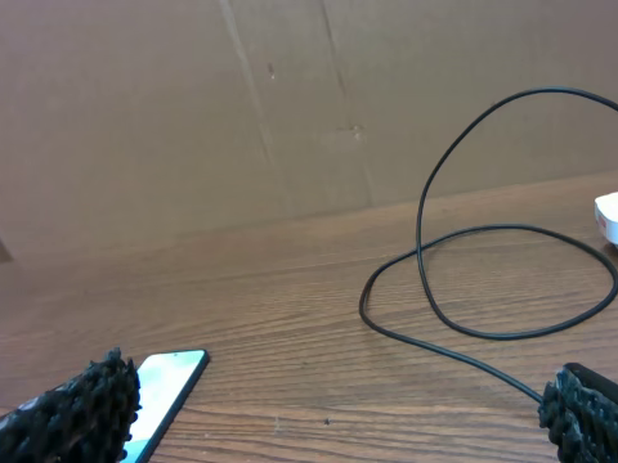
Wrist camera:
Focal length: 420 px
How deep is the phone relative to the fingertips, in the gripper's pointing direction? [meters] Leave out the unit.
0.24
If you want to line up with the phone, is it a left or a right move?
left
